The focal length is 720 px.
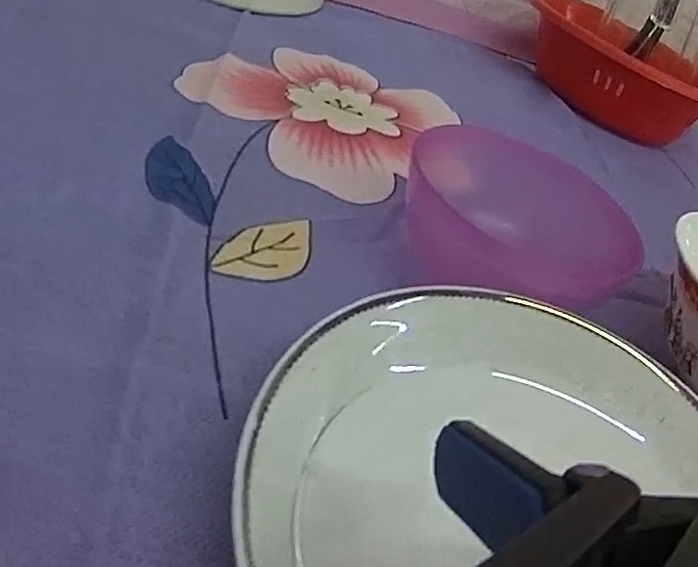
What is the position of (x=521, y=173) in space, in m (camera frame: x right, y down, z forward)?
(0.077, -0.047, 0.309)

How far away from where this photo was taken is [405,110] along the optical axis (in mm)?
409

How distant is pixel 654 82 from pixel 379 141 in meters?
0.246

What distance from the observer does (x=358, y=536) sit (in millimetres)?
173

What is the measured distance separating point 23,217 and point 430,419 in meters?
0.153

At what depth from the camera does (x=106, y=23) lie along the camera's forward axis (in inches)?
15.03

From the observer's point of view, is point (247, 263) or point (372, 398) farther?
point (247, 263)

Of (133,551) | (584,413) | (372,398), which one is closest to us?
(133,551)

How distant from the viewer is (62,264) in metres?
0.220

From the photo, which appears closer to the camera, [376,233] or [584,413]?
[584,413]

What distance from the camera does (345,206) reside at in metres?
0.305

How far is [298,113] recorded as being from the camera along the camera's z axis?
361mm

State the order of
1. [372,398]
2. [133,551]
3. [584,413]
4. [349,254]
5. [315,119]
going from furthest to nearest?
[315,119]
[349,254]
[584,413]
[372,398]
[133,551]

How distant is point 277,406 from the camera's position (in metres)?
0.177

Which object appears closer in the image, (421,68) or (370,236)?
(370,236)

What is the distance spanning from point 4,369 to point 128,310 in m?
0.046

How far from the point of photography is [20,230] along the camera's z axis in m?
0.226

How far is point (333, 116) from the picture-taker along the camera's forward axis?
1.204 feet

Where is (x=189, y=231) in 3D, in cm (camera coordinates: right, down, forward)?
(-5.8, -1.9, 25.6)

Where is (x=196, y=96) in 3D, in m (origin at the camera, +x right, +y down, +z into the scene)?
(-0.073, -0.092, 0.340)

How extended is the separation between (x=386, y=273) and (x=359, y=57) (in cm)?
23.6

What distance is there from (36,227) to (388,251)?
13.7cm

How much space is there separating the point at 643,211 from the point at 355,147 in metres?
0.196
